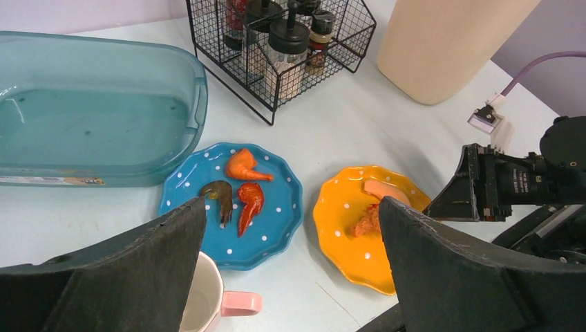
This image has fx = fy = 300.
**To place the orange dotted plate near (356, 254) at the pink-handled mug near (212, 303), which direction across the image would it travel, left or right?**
left

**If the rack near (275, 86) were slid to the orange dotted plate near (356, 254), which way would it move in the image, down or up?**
down

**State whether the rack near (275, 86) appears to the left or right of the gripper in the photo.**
left

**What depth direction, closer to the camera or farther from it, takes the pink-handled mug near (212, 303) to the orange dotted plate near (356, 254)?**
farther

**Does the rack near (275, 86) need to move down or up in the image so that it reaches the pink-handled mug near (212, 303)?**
down

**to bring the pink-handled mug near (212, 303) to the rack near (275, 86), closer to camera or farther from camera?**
farther

